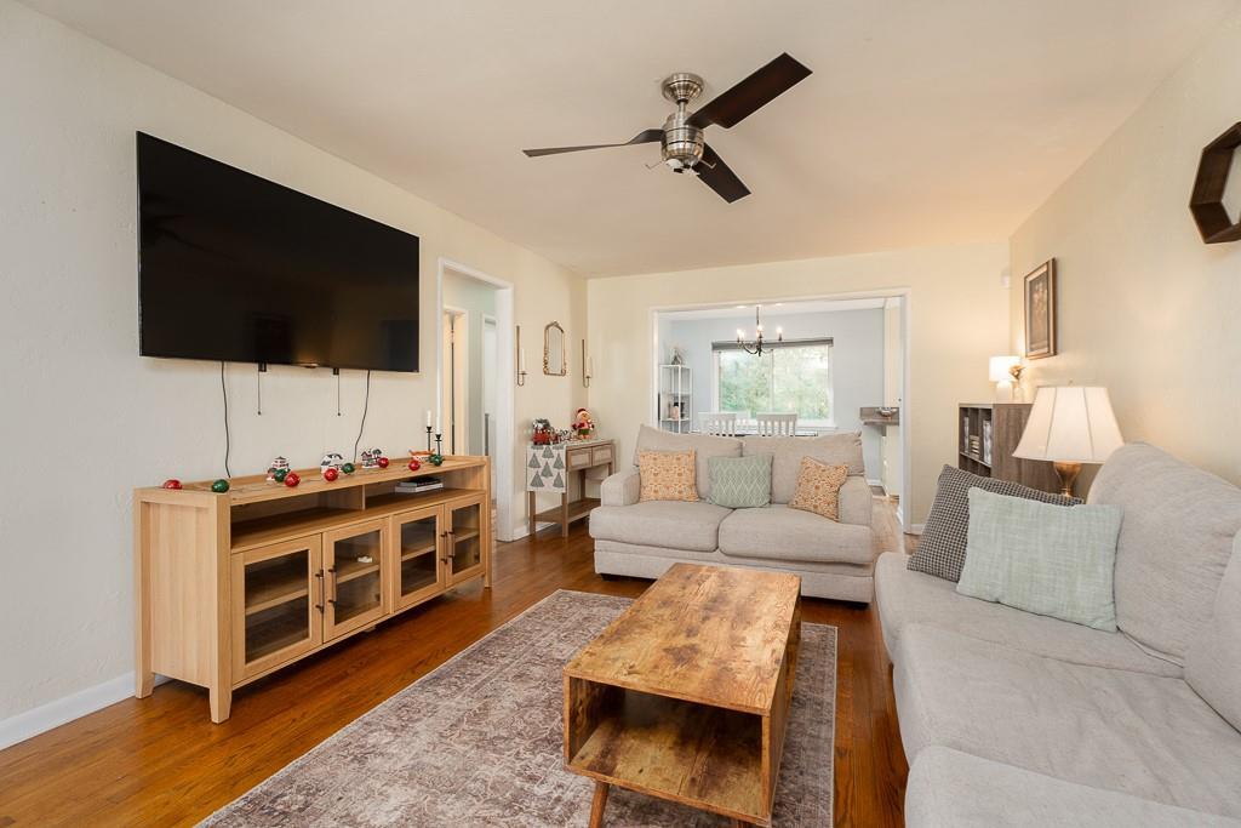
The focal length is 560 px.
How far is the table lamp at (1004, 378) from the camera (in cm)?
419.9
